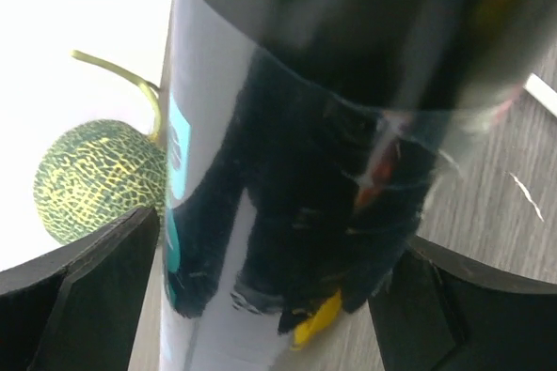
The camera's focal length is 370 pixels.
Q: Is the green melon at 103,169 leftward or rightward of the gripper?
A: left
Q: Does the TCP fall short of the green melon at 103,169 after 0.2 m along its heading?
A: no
